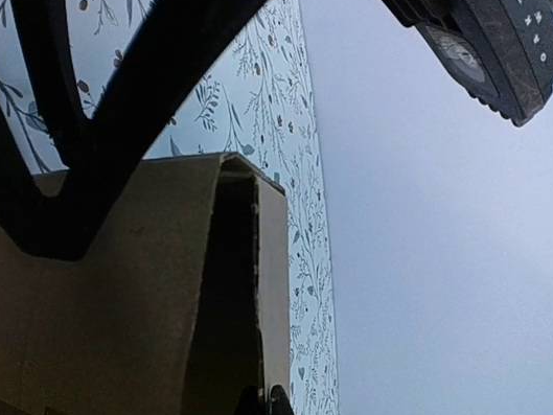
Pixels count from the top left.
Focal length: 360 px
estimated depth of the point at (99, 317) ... 7.0 cm
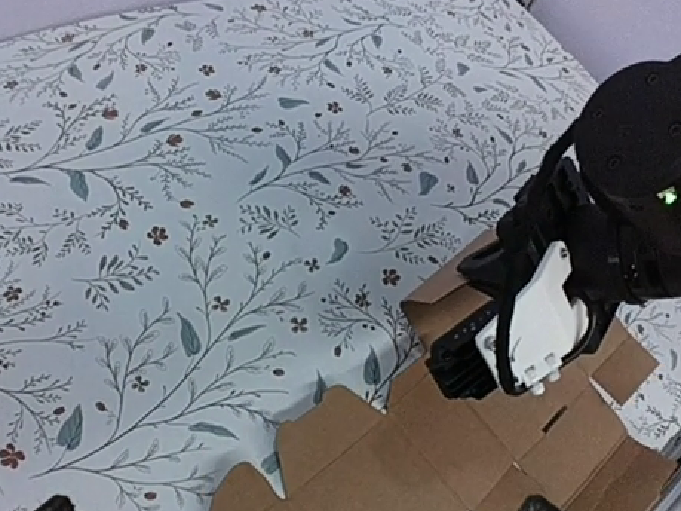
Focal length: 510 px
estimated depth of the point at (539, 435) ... 39.1 cm
